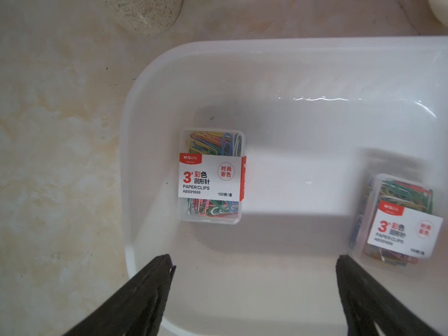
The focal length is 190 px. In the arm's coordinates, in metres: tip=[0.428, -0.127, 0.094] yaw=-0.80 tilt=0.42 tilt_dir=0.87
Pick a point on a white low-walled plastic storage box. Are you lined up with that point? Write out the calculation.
White low-walled plastic storage box: pixel (341, 109)
Where the gripper would land: (252, 218)
Error right in the picture ~ 0.073 m
Error up in the picture ~ 0.088 m
Picture right, in the arm's axes = (cos(yaw), sin(yaw)) = (cos(-0.80), sin(-0.80)) = (0.697, -0.717)
Picture up, in the arm's axes = (-sin(yaw), cos(yaw)) = (0.717, 0.697)
Move = error right * picture right + error up * picture up = 0.073 * (0.697, -0.717) + 0.088 * (0.717, 0.697) = (0.114, 0.009) m
Goal = tip + move = (0.428, -0.127) + (0.114, 0.009) = (0.542, -0.118) m
Distance to move = sqrt(0.114**2 + 0.009**2) = 0.114 m
Lined up (within 0.02 m)? 0.114 >= 0.02, so no
